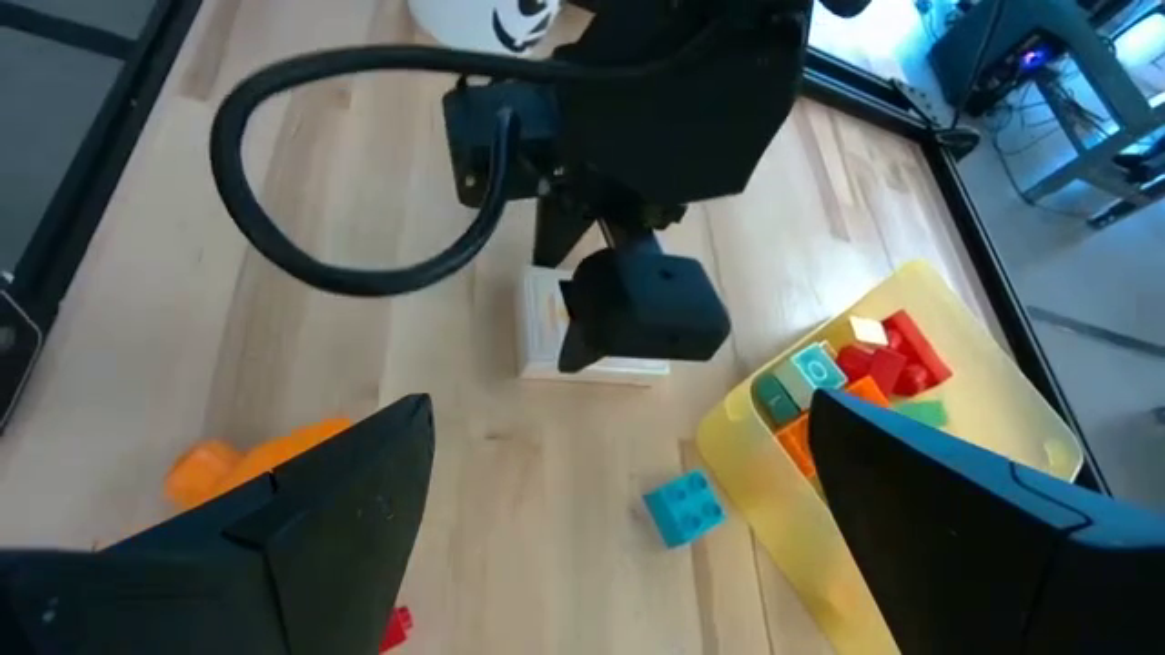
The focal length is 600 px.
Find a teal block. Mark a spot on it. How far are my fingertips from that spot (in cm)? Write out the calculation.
Where the fingertips would meet: pixel (637, 426), depth ≈ 10.9 cm
Teal block: pixel (683, 510), depth ≈ 32.4 cm
Ahead = object depth − fingertip depth = 32.4 − 10.9 = 21.5 cm
Right of the fingertips ≈ 4.6 cm
Down from the fingertips ≈ 8.3 cm
Distance = √(ahead² + right² + down²) = √(21.5² + 4.6² + 8.3²) = 23.5 cm
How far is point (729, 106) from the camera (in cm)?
16.6
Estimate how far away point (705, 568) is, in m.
0.33
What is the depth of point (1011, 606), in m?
0.06
